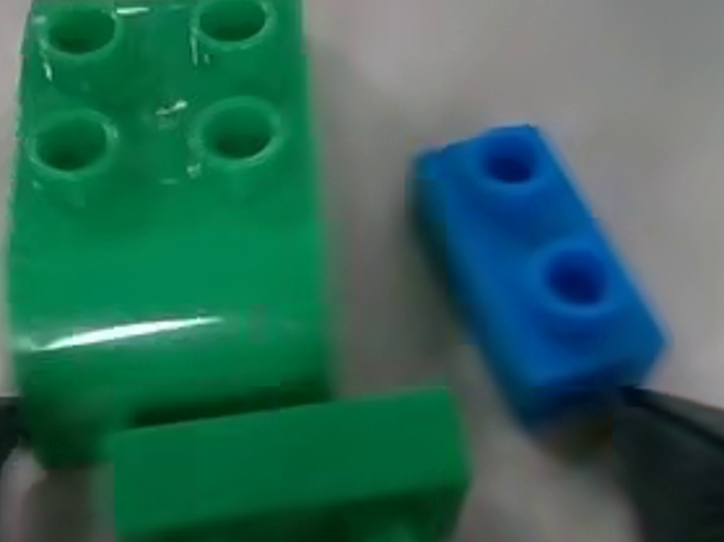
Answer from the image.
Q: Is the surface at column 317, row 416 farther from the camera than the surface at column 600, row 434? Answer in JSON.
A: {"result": false}
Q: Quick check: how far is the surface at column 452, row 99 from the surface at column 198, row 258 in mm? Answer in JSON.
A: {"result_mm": 47}
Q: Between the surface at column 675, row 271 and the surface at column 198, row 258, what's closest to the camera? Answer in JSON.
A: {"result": "surface at column 198, row 258"}
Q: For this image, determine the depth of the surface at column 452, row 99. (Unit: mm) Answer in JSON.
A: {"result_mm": 129}
